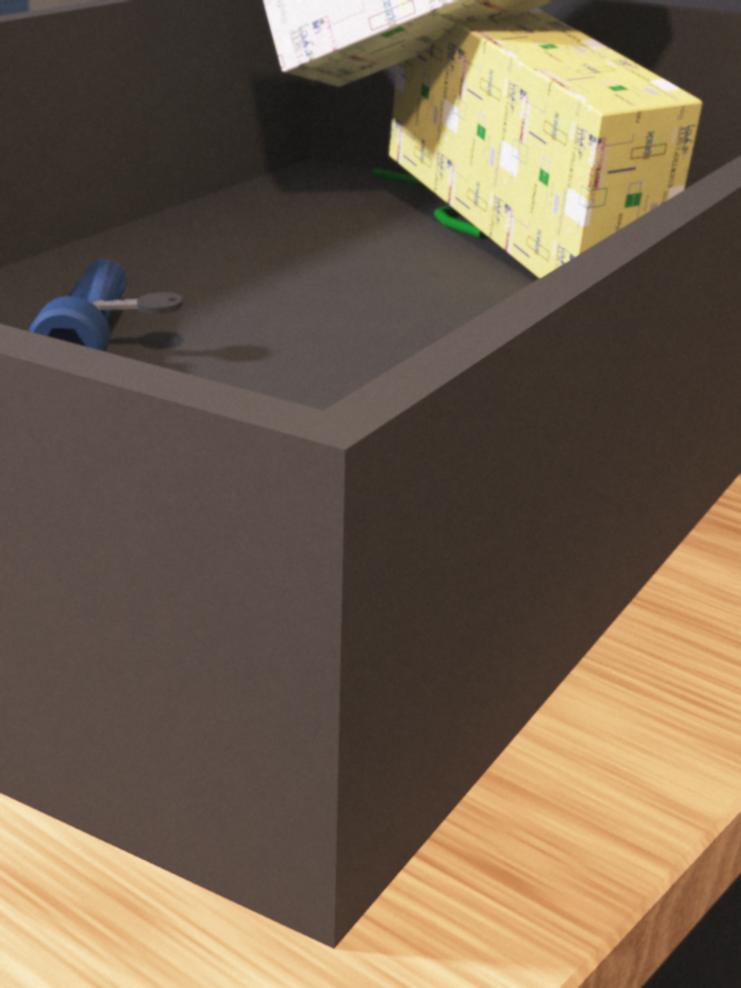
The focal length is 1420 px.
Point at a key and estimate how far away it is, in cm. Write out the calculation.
Position in the image: (146, 303)
Endpoints: (94, 303), (181, 303)
Size in pixels = 181 - 94 = 87 px
Physical size ≈ 3.8 cm
Depth = focal length * physical size / size in pixels = 1420 * 3.8 / 87 = 62.0 cm
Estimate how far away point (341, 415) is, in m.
0.269
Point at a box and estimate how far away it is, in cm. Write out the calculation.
Position in the image: (540, 134)
Endpoints: (466, 217), (605, 46)
Size in pixels = sqrt((605 - 466)^2 + (217 - 46)^2) = 220 px
Physical size ≈ 11.2 cm
Depth = focal length * physical size / size in pixels = 1420 * 11.2 / 220 = 72.3 cm
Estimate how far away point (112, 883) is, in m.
0.325
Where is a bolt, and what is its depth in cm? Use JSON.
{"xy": [81, 309], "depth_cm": 57.5}
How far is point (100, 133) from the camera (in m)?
0.752
